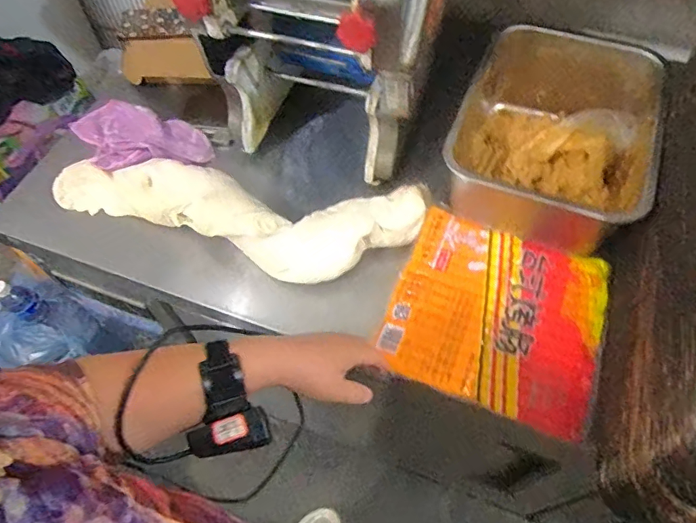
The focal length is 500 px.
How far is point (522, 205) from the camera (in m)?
0.69
